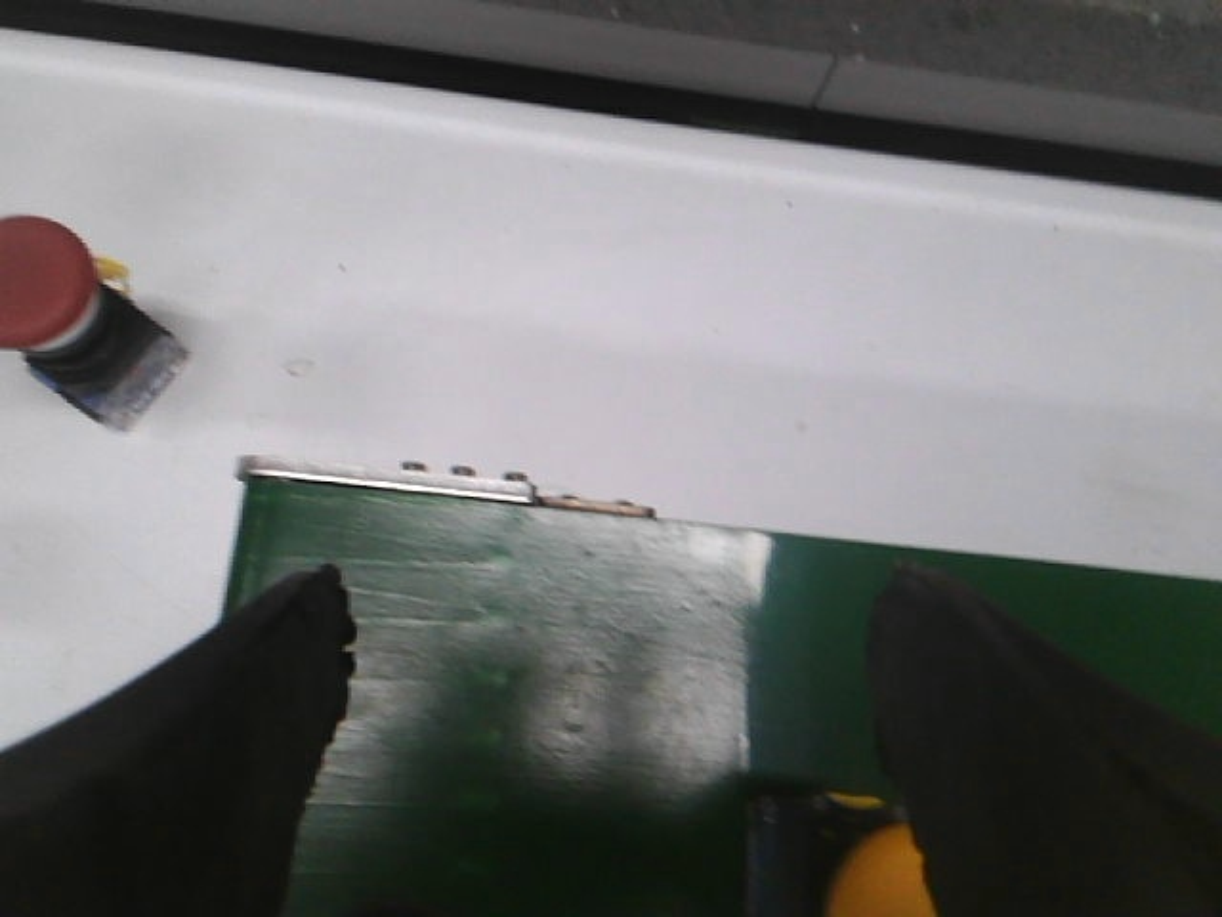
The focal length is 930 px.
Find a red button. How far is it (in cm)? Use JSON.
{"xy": [48, 276], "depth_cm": 25.2}
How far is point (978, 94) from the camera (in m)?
0.346
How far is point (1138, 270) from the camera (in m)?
0.376
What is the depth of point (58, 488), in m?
0.308
